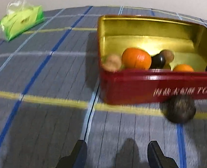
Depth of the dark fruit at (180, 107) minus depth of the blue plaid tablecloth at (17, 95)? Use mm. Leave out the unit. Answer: -50
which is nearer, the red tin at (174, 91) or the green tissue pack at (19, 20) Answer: red tin
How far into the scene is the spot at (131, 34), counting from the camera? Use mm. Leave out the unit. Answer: 300
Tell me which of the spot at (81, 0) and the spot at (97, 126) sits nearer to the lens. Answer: spot at (97, 126)
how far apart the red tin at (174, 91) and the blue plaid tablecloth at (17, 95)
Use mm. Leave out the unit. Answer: 214
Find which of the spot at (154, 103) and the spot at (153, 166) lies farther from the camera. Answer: spot at (154, 103)
